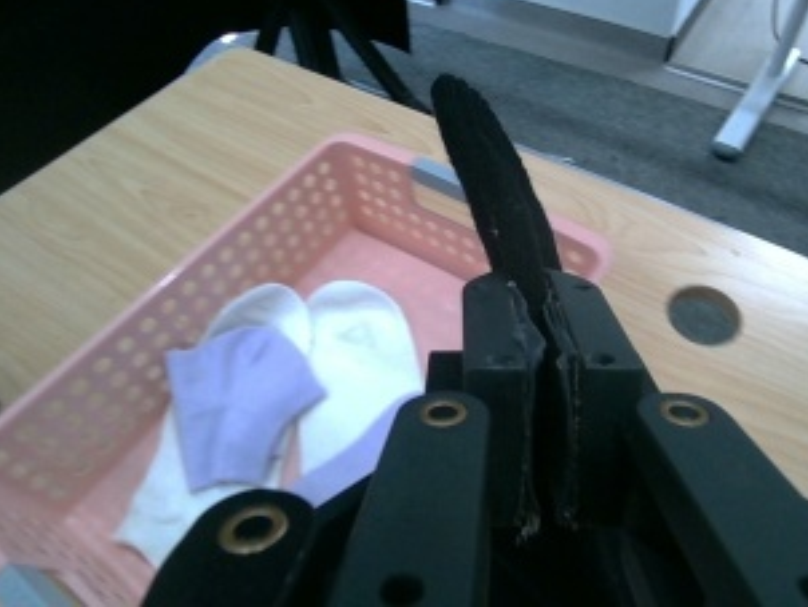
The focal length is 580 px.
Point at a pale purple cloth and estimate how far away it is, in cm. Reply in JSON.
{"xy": [244, 386], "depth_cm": 35.2}
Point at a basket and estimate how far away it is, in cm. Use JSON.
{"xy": [28, 493], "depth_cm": 29.9}
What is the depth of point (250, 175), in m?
0.493
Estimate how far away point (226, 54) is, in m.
0.600
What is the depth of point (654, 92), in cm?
154.9
